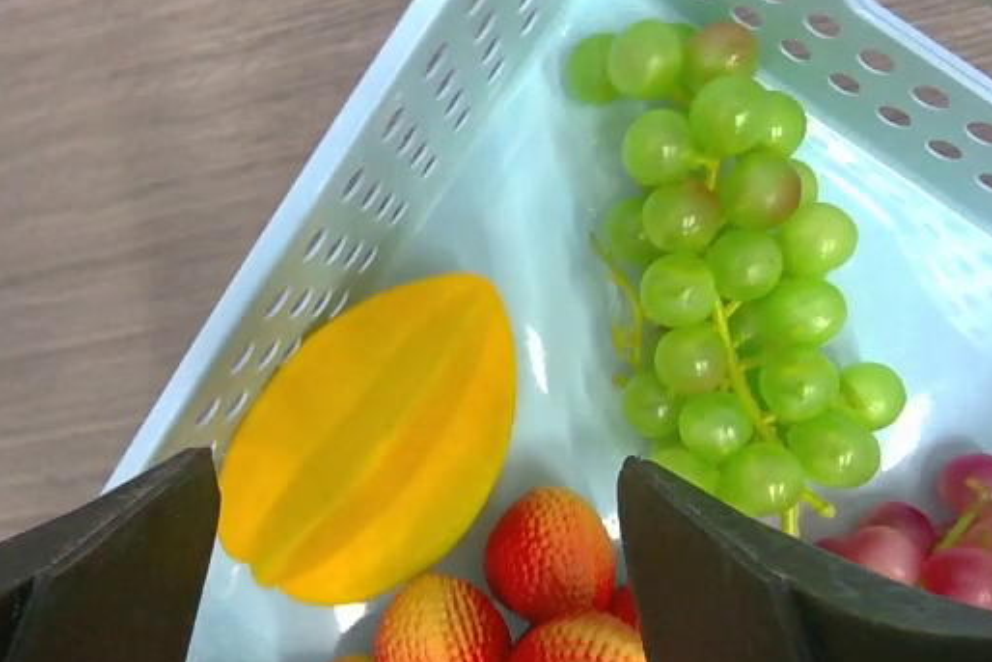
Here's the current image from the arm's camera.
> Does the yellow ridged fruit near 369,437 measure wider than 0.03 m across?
Yes
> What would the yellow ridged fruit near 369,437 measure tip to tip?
0.100 m end to end.
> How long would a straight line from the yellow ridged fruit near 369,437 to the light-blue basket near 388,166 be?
0.067 m or so.
